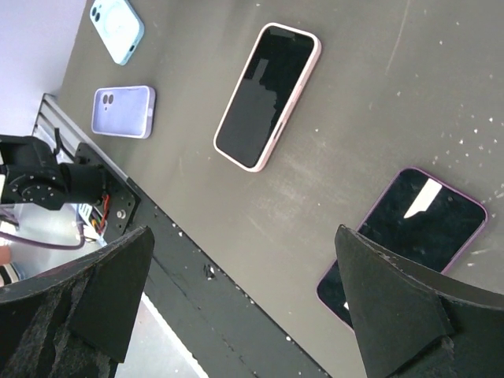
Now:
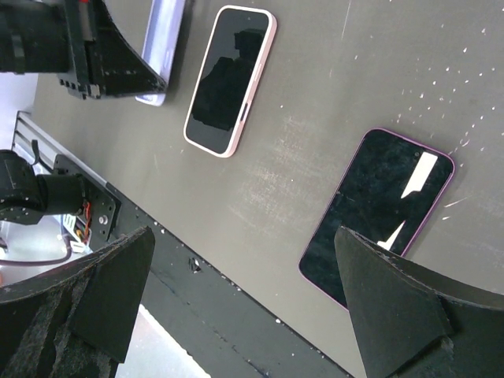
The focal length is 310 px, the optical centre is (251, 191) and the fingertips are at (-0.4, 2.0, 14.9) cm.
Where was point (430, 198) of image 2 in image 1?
[458, 243]
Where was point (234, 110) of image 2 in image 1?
[268, 127]
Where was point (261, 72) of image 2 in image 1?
[300, 93]
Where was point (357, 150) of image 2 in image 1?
[389, 186]
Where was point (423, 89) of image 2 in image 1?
[463, 135]
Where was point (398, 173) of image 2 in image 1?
[429, 215]
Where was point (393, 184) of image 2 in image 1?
[422, 225]
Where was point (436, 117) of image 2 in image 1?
[473, 165]
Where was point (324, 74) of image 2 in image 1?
[364, 105]
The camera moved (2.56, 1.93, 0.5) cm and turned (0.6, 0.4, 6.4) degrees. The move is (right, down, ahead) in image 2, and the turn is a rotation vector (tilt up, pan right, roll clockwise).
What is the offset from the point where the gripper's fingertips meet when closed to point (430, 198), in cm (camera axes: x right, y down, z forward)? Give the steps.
In image 1: (458, 243)
Lens distortion: small
With the camera's turn undone = (458, 243) rotated by (-0.6, -0.4, -6.4) degrees = (460, 223)
Shift in x = 460 - 430 = 30 px
Pixels from centre = 460 - 251 = 209 px
Depth = (focal length * move right - pixels from centre * move ahead) / shift = (310 * 2.56 - 209 * 0.5) / 30 = (793.6 - 104.5) / 30 = 689.1 / 30 = 23.0 cm
Right of the camera = (x - centre x) * depth / focal length = (430 - 251) * 23.0 / 310 = 13.3 cm
Down from the camera = (y - centre y) * depth / focal length = (198 - 191) * 23.0 / 310 = 0.5 cm
Offset = (right, down, depth) - fingertips = (13.3, 0.5, 23.0) - (-0.4, 2.0, 14.9) = (13.7, -1.5, 8.1) cm
Between the fingers? no
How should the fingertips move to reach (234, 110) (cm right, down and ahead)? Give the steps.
In image 1: (268, 127)
Lens distortion: small
With the camera's turn undone = (268, 127) rotated by (-0.6, -0.4, -6.4) degrees = (259, 129)
Shift in x = 259 - 234 = 25 px
Pixels from centre = 259 - 251 = 8 px
Depth = (focal length * move right - pixels from centre * move ahead) / shift = (310 * 2.56 - 8 * 0.5) / 25 = (793.6 - 4) / 25 = 789.6 / 25 = 31.6 cm
Right of the camera = (x - centre x) * depth / focal length = (234 - 251) * 31.6 / 310 = -1.7 cm
Down from the camera = (y - centre y) * depth / focal length = (110 - 191) * 31.6 / 310 = -8.3 cm
Offset = (right, down, depth) - fingertips = (-1.7, -8.3, 31.6) - (-0.4, 2.0, 14.9) = (-1.3, -10.3, 16.7) cm
Between the fingers? no
